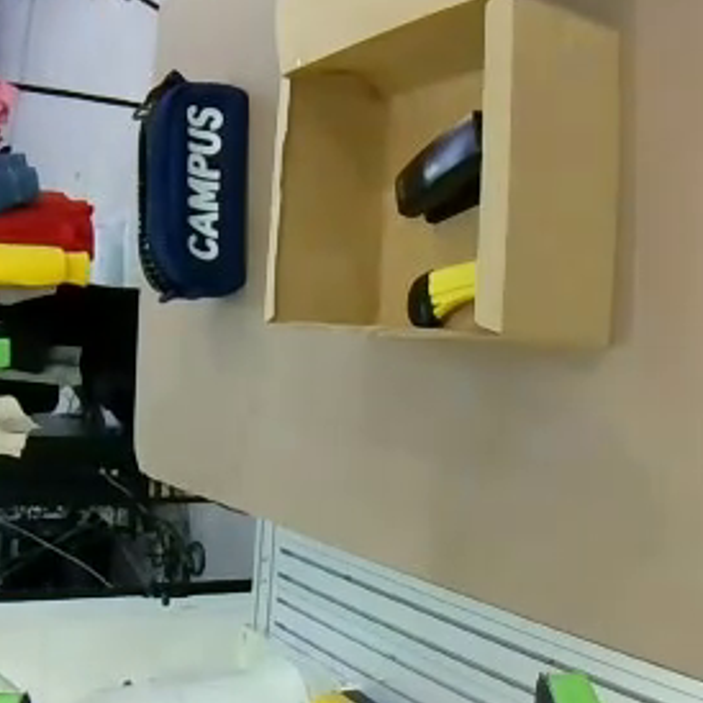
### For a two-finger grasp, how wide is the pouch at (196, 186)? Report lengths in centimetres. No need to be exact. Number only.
10

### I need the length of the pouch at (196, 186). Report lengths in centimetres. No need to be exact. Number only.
21

